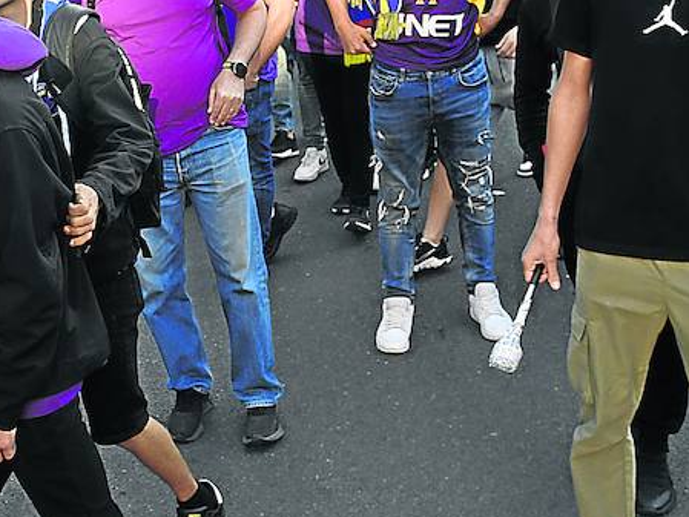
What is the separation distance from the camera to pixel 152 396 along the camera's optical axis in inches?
220

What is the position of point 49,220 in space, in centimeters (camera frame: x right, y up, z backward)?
(-65, 8, -316)

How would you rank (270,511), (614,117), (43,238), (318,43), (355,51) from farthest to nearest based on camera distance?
(318,43) → (355,51) → (270,511) → (614,117) → (43,238)

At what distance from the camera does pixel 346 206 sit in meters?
7.53

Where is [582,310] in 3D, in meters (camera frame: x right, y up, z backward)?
(0.61, -0.13, -3.93)

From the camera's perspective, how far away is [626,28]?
3647 millimetres

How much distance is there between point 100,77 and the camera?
12.8ft

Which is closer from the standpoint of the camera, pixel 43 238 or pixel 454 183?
pixel 43 238

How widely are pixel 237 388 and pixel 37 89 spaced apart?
1852mm

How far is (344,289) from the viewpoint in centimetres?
664

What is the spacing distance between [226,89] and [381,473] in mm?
1382

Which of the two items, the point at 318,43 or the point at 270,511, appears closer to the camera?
the point at 270,511

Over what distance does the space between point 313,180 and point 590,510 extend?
4644 millimetres

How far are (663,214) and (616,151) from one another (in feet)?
0.63

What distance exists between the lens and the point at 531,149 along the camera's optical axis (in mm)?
5203

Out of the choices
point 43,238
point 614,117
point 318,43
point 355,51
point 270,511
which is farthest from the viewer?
point 318,43

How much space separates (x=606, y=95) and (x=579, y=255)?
1.41 feet

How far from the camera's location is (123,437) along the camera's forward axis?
13.0ft

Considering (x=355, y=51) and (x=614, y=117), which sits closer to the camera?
(x=614, y=117)

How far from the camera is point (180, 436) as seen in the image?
510 centimetres

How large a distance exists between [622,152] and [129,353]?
1.40 metres

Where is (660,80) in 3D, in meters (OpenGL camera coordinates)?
(0.75, 0.43, -3.64)

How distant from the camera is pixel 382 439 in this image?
16.7ft
